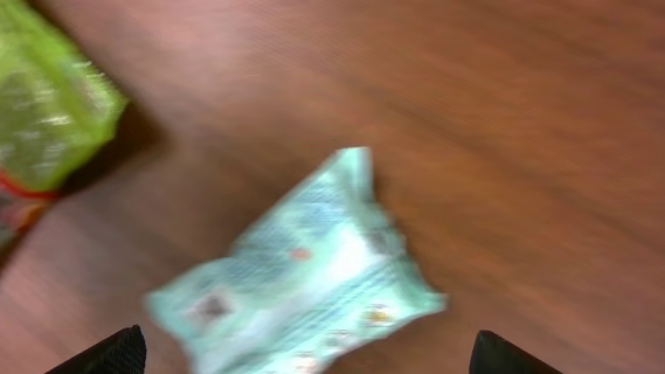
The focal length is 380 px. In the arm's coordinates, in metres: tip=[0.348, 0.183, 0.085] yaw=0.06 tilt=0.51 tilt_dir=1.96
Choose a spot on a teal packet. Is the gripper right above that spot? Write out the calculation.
Teal packet: pixel (317, 286)
Where the gripper would land: (339, 296)
Offset right in the image ≈ -0.010 m
Offset up in the image ≈ 0.004 m
Image right, in the arm's axes = (cos(yaw), sin(yaw)) = (cos(0.06), sin(0.06)) = (0.998, 0.060)
Image up, in the arm's axes = (-sin(yaw), cos(yaw)) = (-0.060, 0.998)
Move = offset right × image right + offset up × image up = -0.010 × (0.998, 0.060) + 0.004 × (-0.060, 0.998) = (-0.010, 0.003) m
Target = tip + move = (0.348, 0.183) + (-0.010, 0.003) = (0.338, 0.186) m
Length of the move = √((-0.010)² + 0.003²) = 0.010 m
Lined up (within 0.02 m)? 0.010 < 0.02, so yes
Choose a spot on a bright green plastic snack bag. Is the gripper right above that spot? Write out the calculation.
Bright green plastic snack bag: pixel (28, 105)
Where the gripper would land: (339, 296)
Offset right in the image ≈ -0.164 m
Offset up in the image ≈ 0.094 m
Image right, in the arm's axes = (cos(yaw), sin(yaw)) = (cos(0.06), sin(0.06)) = (0.998, 0.060)
Image up, in the arm's axes = (-sin(yaw), cos(yaw)) = (-0.060, 0.998)
Move = offset right × image right + offset up × image up = -0.164 × (0.998, 0.060) + 0.094 × (-0.060, 0.998) = (-0.169, 0.084) m
Target = tip + move = (0.348, 0.183) + (-0.169, 0.084) = (0.179, 0.267) m
Length of the move = √((-0.169)² + 0.084²) = 0.189 m
Lined up (within 0.02 m)? 0.189 ≥ 0.02, so no
